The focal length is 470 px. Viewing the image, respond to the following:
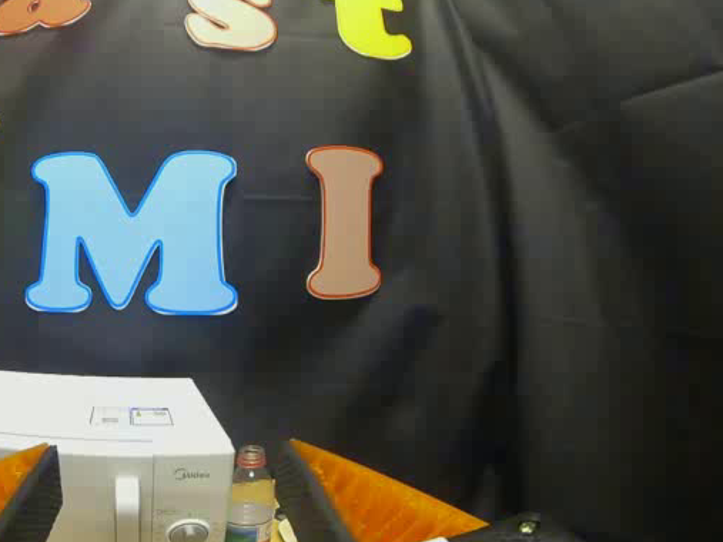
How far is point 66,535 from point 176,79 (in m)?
0.82

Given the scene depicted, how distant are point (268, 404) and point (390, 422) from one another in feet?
0.78

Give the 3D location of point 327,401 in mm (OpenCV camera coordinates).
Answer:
(-48, 258, 792)

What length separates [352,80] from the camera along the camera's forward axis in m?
0.87

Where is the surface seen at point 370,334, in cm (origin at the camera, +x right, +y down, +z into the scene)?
(1.9, 12.7, 82.9)

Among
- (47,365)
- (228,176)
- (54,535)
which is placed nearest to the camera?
(54,535)

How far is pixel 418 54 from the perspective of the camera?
92.8 centimetres

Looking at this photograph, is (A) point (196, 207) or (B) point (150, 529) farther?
(A) point (196, 207)

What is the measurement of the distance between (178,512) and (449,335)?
2.009 feet

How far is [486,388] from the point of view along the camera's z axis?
841mm

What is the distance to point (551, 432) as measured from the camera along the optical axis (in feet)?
2.35

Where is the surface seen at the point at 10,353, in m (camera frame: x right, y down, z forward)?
(-0.548, 0.161, 0.584)

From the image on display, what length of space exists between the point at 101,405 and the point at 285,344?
0.38 meters

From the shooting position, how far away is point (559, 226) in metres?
0.79

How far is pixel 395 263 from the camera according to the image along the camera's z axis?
859 mm

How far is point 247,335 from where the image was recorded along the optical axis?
74.1cm

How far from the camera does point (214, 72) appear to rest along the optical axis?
76.6 cm

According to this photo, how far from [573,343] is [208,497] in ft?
2.06

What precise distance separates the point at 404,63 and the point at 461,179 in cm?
30.6

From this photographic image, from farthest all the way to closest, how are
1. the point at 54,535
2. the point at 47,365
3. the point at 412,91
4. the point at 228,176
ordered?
the point at 412,91, the point at 228,176, the point at 47,365, the point at 54,535

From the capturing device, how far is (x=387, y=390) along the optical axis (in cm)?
83.5

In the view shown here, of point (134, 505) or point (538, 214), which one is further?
point (538, 214)

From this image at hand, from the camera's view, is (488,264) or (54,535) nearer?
(54,535)
